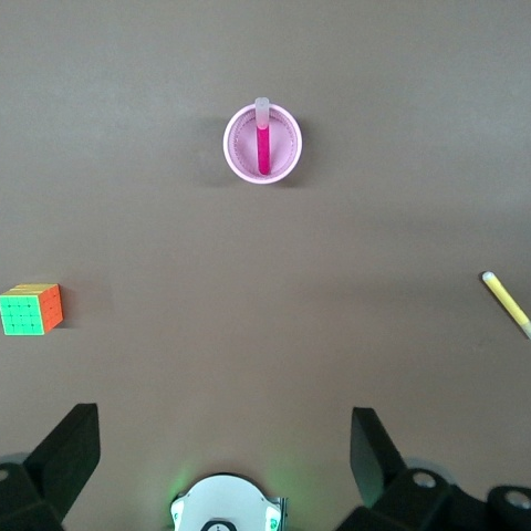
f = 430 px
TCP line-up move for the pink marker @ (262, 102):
2.1 centimeters right and 21.7 centimeters up.
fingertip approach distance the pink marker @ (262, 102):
31.9 centimeters.
